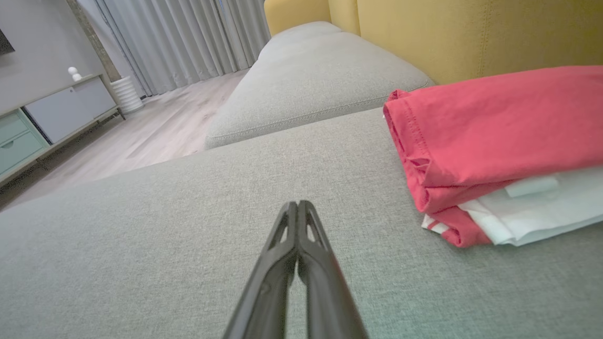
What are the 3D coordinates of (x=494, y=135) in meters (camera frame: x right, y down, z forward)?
(0.134, -0.024, 0.182)

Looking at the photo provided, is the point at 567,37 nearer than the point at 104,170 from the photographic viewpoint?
Yes

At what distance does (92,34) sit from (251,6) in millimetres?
1744

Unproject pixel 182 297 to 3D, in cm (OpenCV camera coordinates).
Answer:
(-8.4, 9.0, 17.3)

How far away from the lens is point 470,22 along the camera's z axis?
47.8cm

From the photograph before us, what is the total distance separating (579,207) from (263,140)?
339 mm

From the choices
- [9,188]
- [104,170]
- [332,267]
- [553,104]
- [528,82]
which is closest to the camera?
[332,267]

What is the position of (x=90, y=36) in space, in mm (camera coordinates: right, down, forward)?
(-2189, -1386, 2651)

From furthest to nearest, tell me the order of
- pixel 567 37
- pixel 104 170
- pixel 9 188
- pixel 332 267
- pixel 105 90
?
pixel 105 90
pixel 9 188
pixel 104 170
pixel 567 37
pixel 332 267

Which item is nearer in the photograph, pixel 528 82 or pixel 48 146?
pixel 528 82

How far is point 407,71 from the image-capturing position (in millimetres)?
602

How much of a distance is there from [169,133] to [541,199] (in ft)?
6.85

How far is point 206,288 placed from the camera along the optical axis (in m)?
0.17

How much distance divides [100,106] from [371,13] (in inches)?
101.04

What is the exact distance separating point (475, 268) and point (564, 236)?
0.06 m

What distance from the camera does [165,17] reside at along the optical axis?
3.20 metres

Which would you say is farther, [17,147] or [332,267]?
[17,147]

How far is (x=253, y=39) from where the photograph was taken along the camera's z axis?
3.35m

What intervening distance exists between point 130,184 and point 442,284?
1.317 ft

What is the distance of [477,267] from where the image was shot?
149 millimetres

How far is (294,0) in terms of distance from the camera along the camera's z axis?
2409 mm

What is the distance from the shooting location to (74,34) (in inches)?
106.06

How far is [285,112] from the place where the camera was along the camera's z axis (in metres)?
0.58
